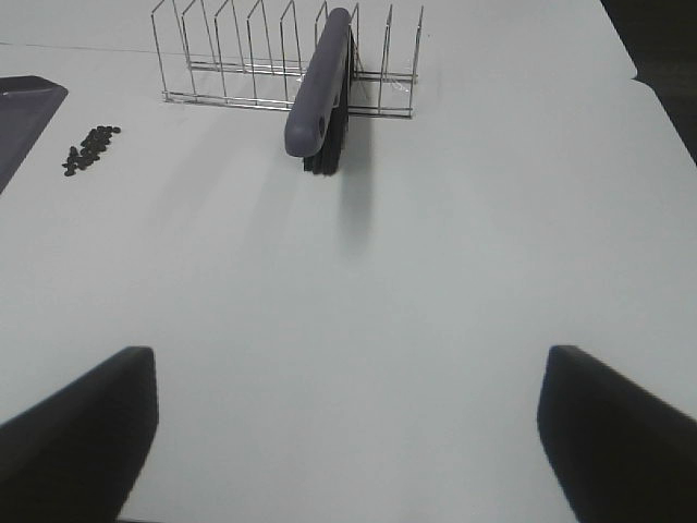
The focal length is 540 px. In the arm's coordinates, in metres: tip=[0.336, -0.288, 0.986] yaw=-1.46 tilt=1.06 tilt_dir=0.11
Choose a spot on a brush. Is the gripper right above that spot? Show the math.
Brush: pixel (316, 88)
Spot straight below the gripper: below the image
Offset right in the image ≈ -0.020 m
Offset up in the image ≈ 0.332 m
Image right, in the arm's axes = (cos(yaw), sin(yaw)) = (cos(-1.46), sin(-1.46)) = (0.111, -0.994)
Image up, in the arm's axes = (-sin(yaw), cos(yaw)) = (0.994, 0.111)
Move = offset right × image right + offset up × image up = -0.020 × (0.111, -0.994) + 0.332 × (0.994, 0.111) = (0.328, 0.057) m
Target = tip + move = (0.336, -0.288) + (0.328, 0.057) = (0.664, -0.231) m
Length of the move = √(0.328² + 0.057²) = 0.333 m
Lined up (within 0.02 m)? 0.333 ≥ 0.02, so no
